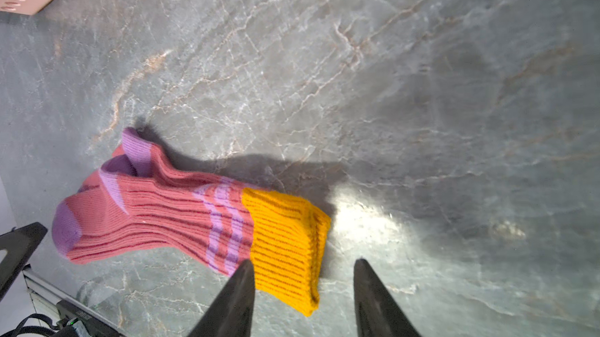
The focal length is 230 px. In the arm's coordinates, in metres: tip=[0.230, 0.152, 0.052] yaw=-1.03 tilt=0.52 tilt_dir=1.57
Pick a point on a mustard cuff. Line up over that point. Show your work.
Mustard cuff: at (285, 239)
Going straight down, the gripper lands at: (332, 227)
Gap right in the image ~ -0.022 m
Gap up in the image ~ -0.005 m
Image right, in the arm's axes = (cos(yaw), sin(yaw)) = (cos(-1.03), sin(-1.03)) = (0.515, -0.857)
Image up, in the arm's axes = (-sin(yaw), cos(yaw)) = (0.857, 0.515)
Move = gap right * image right + gap up * image up = -0.022 * (0.515, -0.857) + (-0.005) * (0.857, 0.515) = (-0.016, 0.016) m
Goal = tip + move = (0.230, 0.152) + (-0.016, 0.016) = (0.214, 0.168) m
Distance to move = sqrt((-0.016)**2 + 0.016**2) = 0.023 m
Lined up already (within 0.02 m)? 0.023 >= 0.02, so no
